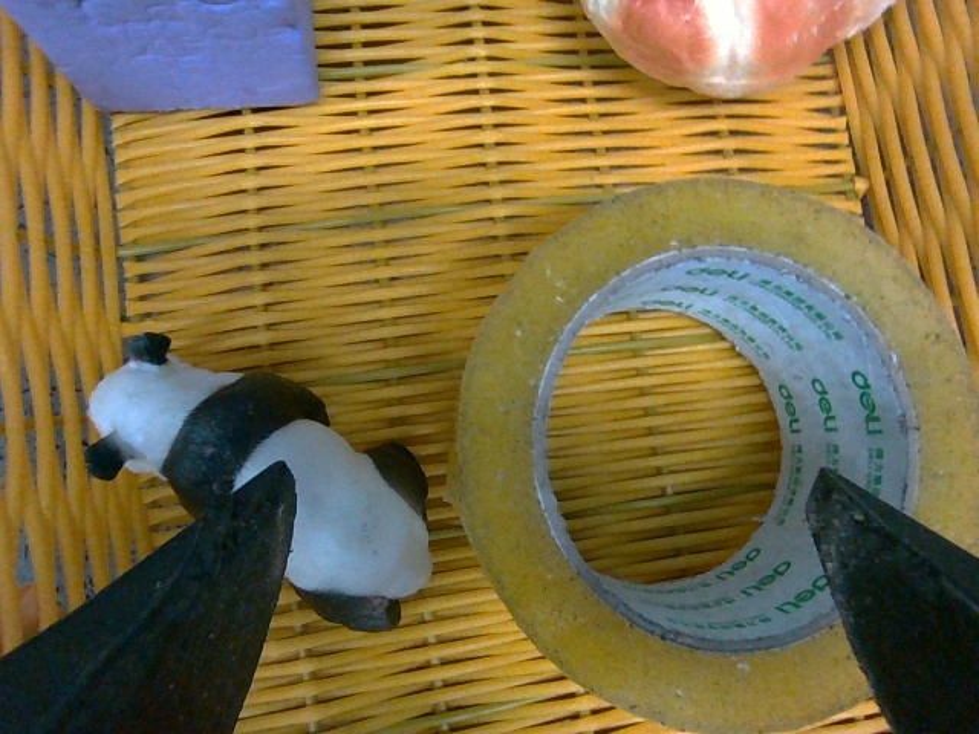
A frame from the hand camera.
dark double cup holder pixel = no dark double cup holder visible
